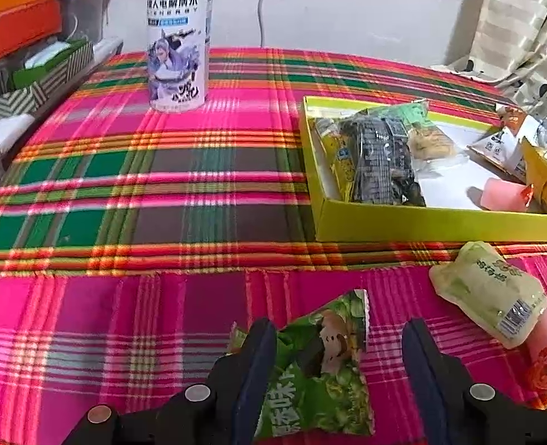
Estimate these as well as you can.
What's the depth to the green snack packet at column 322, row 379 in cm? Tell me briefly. 12.6 centimeters or so.
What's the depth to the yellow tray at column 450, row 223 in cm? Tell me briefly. 20.6 centimeters or so.
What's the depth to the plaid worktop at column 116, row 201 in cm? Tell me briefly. 23.5 centimeters or so.
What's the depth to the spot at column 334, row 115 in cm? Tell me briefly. 30.8 centimeters or so.
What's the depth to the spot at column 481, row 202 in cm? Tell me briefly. 24.4 centimeters or so.
